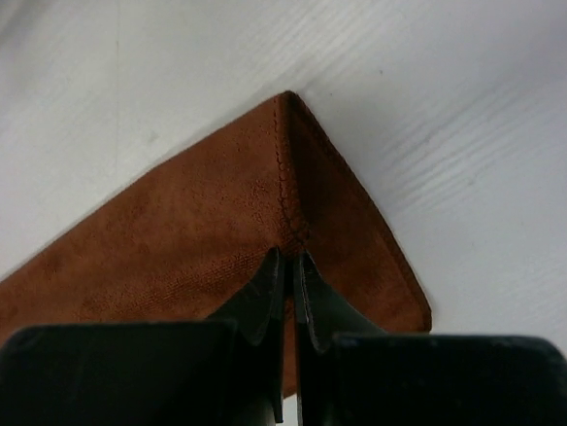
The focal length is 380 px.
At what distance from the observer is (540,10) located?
16.1 cm

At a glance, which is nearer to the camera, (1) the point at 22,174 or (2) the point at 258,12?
(2) the point at 258,12

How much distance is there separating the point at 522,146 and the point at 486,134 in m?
0.018

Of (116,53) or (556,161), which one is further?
(116,53)

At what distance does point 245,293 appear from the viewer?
0.320 feet

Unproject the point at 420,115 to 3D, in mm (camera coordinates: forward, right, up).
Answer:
(184, 67, 48)

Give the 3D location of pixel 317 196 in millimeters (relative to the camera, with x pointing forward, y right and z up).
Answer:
(201, 18, 8)

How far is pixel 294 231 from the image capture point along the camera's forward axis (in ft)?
0.540

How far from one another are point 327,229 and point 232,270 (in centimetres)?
5.6

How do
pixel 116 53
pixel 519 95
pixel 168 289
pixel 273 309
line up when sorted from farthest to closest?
pixel 168 289, pixel 116 53, pixel 519 95, pixel 273 309

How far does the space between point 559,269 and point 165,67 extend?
23.3cm

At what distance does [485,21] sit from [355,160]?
8.4cm

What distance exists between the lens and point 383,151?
0.632ft

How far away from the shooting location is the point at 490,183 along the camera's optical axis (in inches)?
7.40

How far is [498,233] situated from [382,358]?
0.194 m

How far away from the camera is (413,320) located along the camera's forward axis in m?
0.216

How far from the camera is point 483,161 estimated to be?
0.185 metres

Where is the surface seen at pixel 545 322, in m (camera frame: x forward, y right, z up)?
(0.206, 0.145, -0.061)

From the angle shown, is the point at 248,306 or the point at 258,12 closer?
the point at 248,306

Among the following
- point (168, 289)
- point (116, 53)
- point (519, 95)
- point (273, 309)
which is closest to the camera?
point (273, 309)

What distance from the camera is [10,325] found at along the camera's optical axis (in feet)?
0.900

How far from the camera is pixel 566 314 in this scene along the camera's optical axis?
0.203 metres

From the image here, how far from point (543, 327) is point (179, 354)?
23.9 centimetres
